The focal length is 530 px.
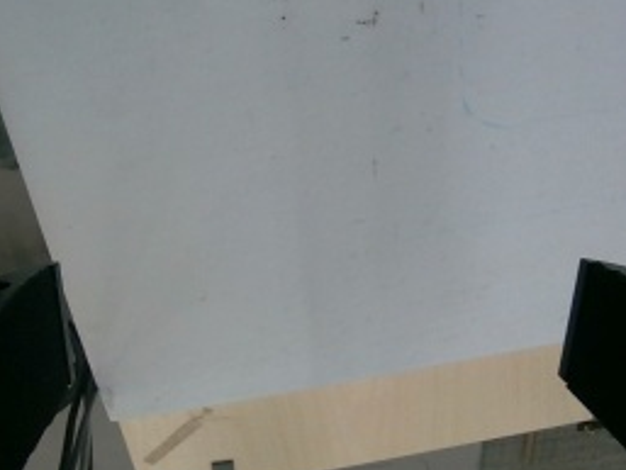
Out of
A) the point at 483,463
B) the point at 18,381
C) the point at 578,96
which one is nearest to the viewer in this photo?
the point at 18,381

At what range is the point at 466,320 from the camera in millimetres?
446

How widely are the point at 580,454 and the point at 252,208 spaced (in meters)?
1.615

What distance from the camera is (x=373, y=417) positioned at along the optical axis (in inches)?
19.54

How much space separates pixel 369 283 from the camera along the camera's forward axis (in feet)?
1.361

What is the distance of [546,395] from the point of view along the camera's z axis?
522 mm

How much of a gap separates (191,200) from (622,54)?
30.8cm

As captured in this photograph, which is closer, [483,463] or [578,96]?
[578,96]

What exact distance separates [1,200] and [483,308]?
0.966 metres

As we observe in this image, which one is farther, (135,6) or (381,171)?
(381,171)

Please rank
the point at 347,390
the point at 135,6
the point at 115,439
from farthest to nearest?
the point at 115,439 → the point at 347,390 → the point at 135,6

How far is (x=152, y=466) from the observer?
1.568 ft

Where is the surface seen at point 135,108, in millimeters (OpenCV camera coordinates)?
(-115, -82, 332)

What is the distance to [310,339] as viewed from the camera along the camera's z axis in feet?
1.397

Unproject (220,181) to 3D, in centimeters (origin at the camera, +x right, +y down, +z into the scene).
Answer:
(-6.4, -3.7, 36.2)

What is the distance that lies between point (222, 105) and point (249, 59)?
0.034 meters

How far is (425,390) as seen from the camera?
1.622 feet

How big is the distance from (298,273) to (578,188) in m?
0.218

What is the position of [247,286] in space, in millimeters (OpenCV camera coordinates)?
(-50, 39, 397)

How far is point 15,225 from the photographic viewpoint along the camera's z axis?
3.402 ft

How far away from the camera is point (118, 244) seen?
0.366m

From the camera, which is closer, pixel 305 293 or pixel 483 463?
pixel 305 293

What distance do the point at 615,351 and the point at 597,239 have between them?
0.386m
